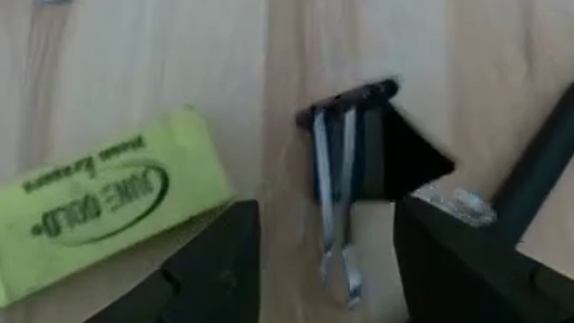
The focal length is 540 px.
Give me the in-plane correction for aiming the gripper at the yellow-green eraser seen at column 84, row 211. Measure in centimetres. left: 4.3 cm / up: 0.8 cm
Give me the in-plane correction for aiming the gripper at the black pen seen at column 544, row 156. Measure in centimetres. right: 5.3 cm / up: 0.5 cm
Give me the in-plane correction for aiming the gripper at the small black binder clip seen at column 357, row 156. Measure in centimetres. right: 0.5 cm / up: 1.6 cm
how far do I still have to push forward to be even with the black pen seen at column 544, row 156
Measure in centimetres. roughly 1.9 cm
